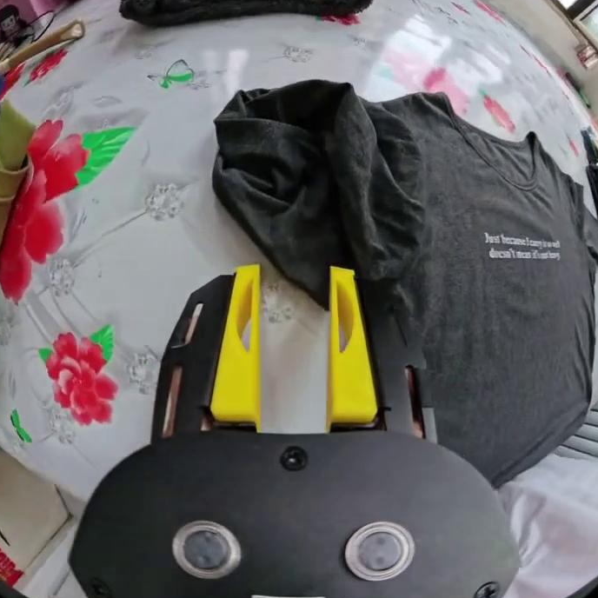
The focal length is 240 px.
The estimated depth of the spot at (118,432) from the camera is 166 millimeters.
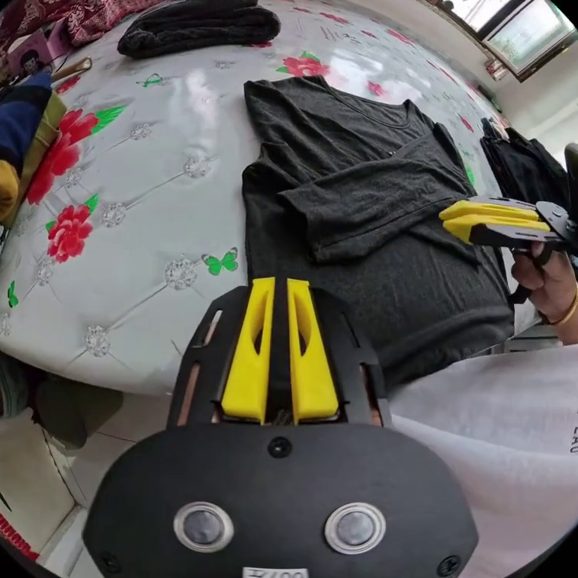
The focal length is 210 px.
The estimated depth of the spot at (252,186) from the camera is 245 millimeters.
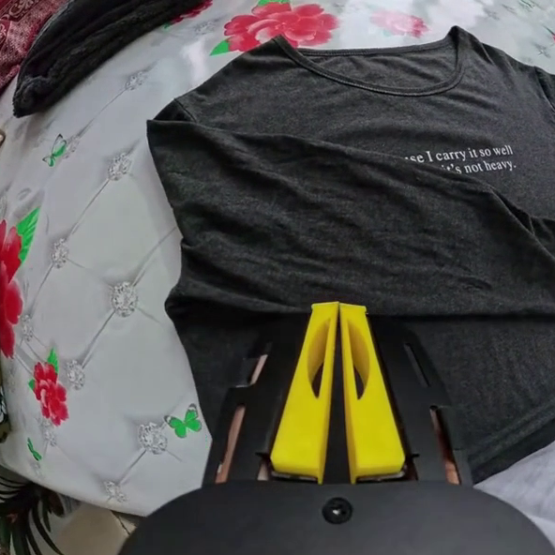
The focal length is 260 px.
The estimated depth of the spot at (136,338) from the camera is 256 millimeters.
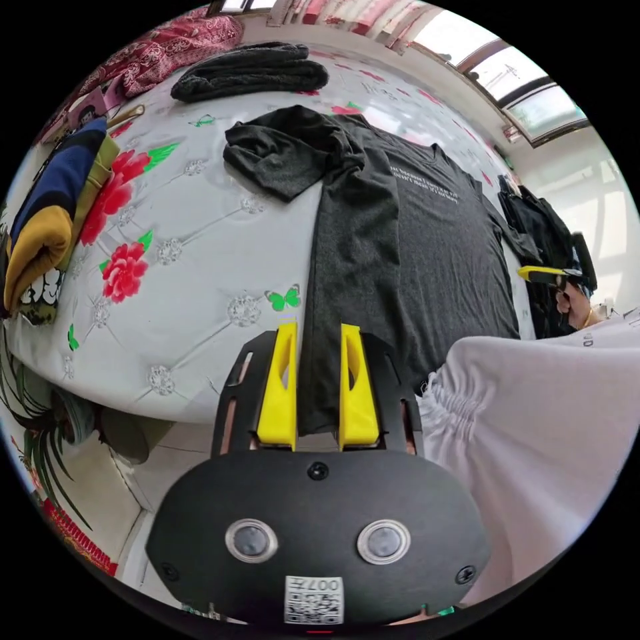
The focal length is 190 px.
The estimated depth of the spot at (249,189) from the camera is 206 millimeters.
